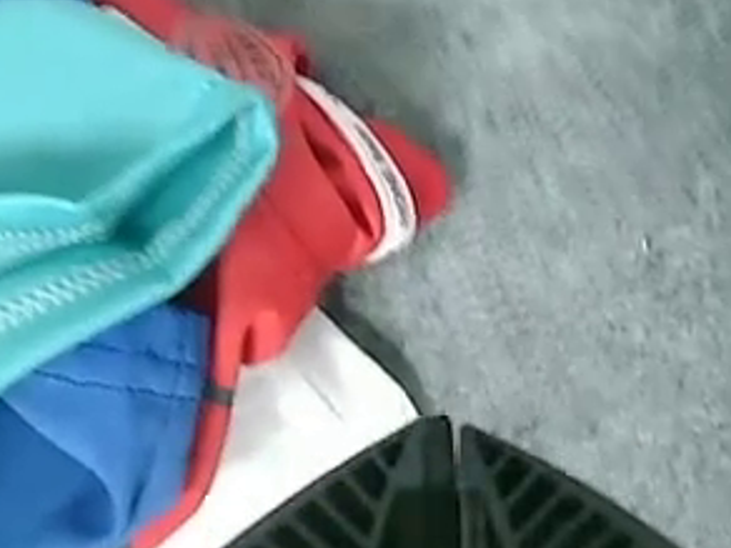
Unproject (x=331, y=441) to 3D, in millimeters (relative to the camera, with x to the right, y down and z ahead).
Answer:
(-8, 40, 274)

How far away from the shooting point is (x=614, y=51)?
279 mm

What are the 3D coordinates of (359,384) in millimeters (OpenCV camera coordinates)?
(-1, 27, 280)

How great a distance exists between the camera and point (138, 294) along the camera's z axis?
21.1 centimetres

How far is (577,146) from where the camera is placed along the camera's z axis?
28.1 centimetres

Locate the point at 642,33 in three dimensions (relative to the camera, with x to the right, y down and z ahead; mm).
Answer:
(69, -61, 278)

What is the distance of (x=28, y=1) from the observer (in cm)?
24.0

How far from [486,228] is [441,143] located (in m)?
0.025

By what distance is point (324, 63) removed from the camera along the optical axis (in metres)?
0.298

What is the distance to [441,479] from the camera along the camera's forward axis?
0.123 m

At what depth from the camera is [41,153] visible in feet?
0.754

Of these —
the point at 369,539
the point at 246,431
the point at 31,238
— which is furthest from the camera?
the point at 246,431

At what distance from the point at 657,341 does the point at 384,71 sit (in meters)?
0.099

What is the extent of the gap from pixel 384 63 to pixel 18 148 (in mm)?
100

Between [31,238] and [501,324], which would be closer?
[31,238]

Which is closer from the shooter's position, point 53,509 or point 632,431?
point 53,509

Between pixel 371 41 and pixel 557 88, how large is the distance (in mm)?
50

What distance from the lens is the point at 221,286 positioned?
233 millimetres

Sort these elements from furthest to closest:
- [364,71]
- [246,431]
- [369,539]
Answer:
[364,71], [246,431], [369,539]

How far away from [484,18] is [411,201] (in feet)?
0.193

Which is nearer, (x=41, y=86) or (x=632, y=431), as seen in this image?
(x=41, y=86)

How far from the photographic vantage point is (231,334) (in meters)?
0.231

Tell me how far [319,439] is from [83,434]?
6.6 cm
